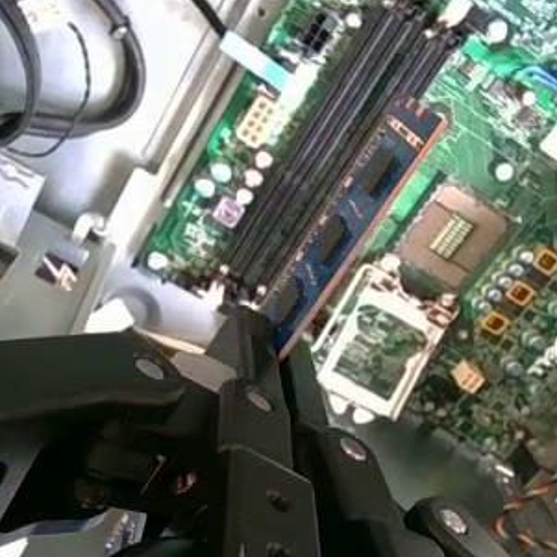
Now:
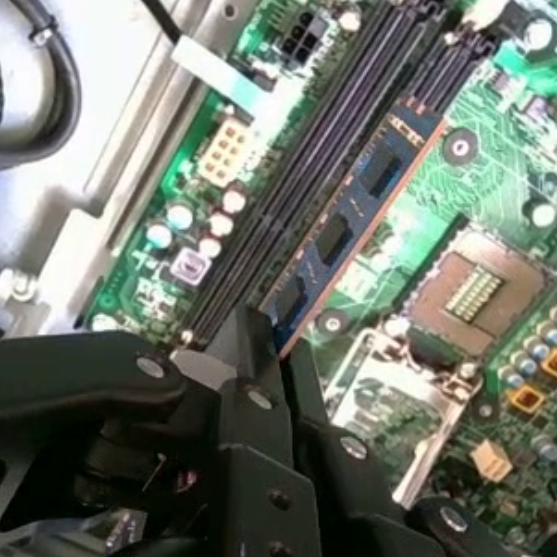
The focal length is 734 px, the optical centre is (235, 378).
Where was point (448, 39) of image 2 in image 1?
[428, 34]
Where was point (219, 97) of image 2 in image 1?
[253, 77]
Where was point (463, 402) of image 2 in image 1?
[444, 326]
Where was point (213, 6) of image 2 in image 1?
[249, 8]
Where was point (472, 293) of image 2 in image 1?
[450, 235]
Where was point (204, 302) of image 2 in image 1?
[238, 243]
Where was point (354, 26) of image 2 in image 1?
[356, 24]
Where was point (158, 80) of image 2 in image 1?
[205, 64]
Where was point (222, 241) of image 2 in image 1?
[254, 191]
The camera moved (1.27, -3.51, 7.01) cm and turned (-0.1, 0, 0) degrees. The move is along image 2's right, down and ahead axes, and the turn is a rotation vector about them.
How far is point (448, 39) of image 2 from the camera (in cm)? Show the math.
In image 1: (428, 34)
Lens distortion: small
Corrected for the turn = (428, 34) rotated by (0.1, 0, 0) degrees = (428, 32)
Shift in x = 428 - 448 = -20 px
Pixels from centre = 428 - 235 = 193 px
Depth = (focal length * move right - pixels from centre * move ahead) / shift = (734 * 1.27 - 193 * 7.01) / (-20) = (932.18 - 1352.93) / (-20) = -420.75 / (-20) = 21.0 cm
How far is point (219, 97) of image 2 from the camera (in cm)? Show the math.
In image 1: (253, 77)
Lens distortion: small
Corrected for the turn = (253, 77) rotated by (0.1, 0, 0) degrees = (253, 76)
Shift in x = 253 - 219 = 34 px
Pixels from centre = 253 - 235 = 18 px
Depth = (focal length * move right - pixels from centre * move ahead) / shift = (734 * 1.27 - 18 * 7.01) / 34 = (932.18 - 126.18) / 34 = 806 / 34 = 23.7 cm
